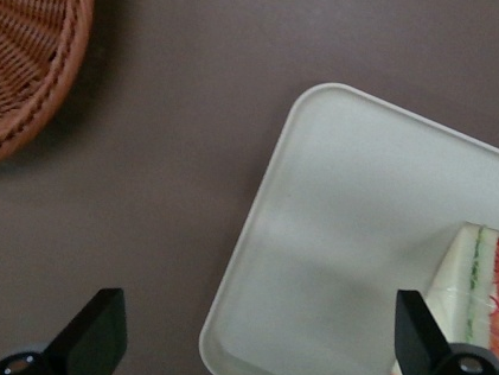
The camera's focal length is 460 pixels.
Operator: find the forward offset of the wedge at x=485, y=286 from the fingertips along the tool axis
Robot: Approximately 13.9 centimetres
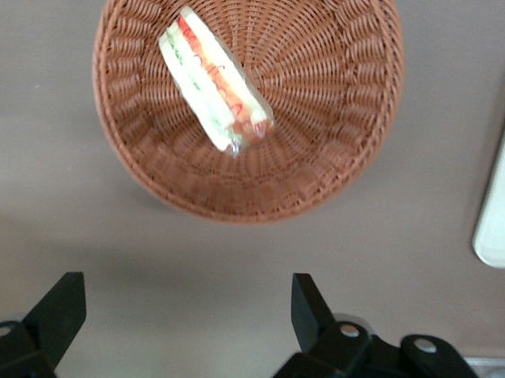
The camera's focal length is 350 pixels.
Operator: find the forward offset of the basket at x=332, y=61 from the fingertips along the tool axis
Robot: Approximately 22.1 centimetres
